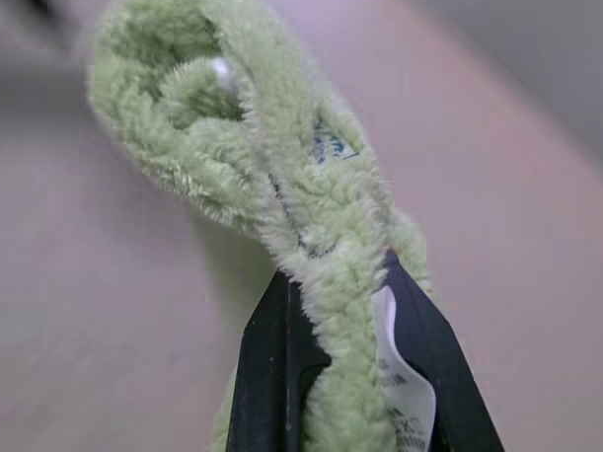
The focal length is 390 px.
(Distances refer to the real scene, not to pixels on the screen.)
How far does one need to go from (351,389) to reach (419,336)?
0.014 m

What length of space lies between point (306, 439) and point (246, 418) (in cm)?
1.1

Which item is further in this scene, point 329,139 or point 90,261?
point 90,261

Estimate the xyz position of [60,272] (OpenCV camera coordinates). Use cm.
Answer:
(-11.9, 2.3, 19.0)

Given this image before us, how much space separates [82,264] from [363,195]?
173mm

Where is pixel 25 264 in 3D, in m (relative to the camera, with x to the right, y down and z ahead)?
(-0.134, 0.019, 0.186)

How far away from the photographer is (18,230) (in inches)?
7.64

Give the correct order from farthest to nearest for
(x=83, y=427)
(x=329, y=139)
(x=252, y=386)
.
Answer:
(x=83, y=427)
(x=329, y=139)
(x=252, y=386)

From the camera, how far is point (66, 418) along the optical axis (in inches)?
6.20

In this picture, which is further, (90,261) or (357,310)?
(90,261)

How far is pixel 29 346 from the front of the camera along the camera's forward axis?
0.547 feet

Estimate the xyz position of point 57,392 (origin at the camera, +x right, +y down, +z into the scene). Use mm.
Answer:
(-102, 70, 161)

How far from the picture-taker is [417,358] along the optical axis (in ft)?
0.208

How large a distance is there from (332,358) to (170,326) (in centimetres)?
14.8

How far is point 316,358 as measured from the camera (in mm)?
64

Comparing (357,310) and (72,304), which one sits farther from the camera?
(72,304)

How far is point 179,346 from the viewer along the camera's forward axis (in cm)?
18.8

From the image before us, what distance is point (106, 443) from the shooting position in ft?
0.516

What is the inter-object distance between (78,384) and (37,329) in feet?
0.105

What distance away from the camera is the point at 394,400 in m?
0.063

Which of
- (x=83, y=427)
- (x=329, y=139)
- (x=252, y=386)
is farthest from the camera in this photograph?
(x=83, y=427)

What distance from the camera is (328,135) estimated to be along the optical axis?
0.083 metres

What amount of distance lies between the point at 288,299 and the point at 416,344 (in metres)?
0.023
